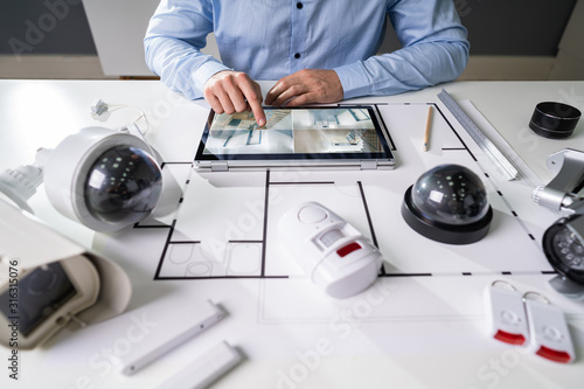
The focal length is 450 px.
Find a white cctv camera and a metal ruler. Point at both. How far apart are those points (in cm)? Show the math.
White cctv camera: at (103, 179), depth ≈ 52.8 cm
Metal ruler: at (479, 137), depth ≈ 76.5 cm
Difference across the image ≈ 54.5 cm
Depth difference = 76.5 - 52.8 = 23.7 cm
Total distance = √(difference across the image² + depth difference²) = √(54.5² + 23.7²) = 59.4 cm
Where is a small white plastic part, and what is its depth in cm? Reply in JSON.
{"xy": [171, 338], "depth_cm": 46.2}
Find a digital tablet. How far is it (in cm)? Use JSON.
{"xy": [296, 140], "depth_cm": 72.2}
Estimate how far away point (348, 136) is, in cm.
73.2
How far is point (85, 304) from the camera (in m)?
0.484
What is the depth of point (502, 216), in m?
0.614
